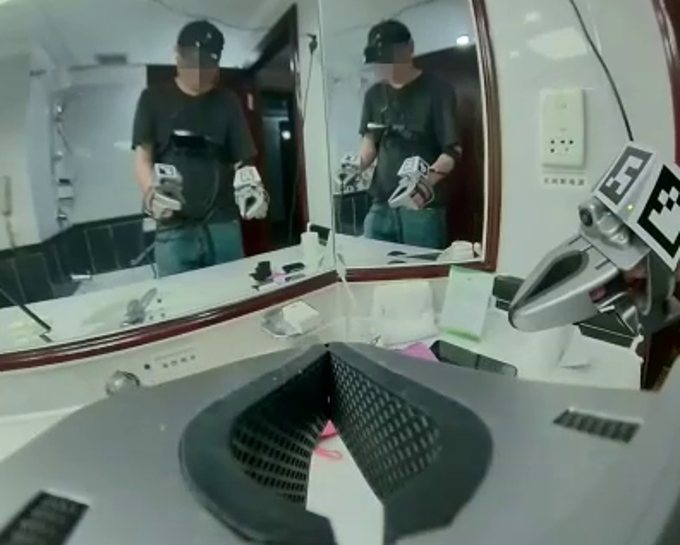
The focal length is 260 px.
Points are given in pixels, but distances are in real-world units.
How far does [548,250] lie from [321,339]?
0.524 m

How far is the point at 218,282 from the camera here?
86.1 cm

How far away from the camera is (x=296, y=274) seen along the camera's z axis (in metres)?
0.895

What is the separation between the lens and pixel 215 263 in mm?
1030

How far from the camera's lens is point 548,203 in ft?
1.456

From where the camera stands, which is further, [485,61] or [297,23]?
[297,23]

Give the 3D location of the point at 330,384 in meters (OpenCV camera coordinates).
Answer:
(-0.004, 0.049, 0.113)

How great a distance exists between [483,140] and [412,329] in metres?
0.442

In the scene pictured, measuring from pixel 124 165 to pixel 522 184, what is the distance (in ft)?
8.342

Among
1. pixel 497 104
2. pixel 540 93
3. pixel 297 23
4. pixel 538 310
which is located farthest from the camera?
pixel 297 23

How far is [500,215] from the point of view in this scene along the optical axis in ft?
1.753

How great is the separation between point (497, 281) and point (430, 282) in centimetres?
17.7

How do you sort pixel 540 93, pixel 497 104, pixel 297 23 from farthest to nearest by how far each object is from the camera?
1. pixel 297 23
2. pixel 497 104
3. pixel 540 93

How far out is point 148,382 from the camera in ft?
1.317

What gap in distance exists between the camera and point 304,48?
2.760 feet

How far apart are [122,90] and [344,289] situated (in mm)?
2378

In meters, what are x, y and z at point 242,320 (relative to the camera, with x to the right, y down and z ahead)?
(-0.182, 0.096, 0.483)

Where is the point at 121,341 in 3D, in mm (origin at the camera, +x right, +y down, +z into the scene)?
(-354, 132, 355)

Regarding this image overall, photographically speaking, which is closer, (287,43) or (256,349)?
(256,349)

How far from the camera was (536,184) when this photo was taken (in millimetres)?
449

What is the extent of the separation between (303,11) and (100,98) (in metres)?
1.830

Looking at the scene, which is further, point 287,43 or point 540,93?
point 287,43

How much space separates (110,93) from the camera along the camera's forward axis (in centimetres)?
128.8
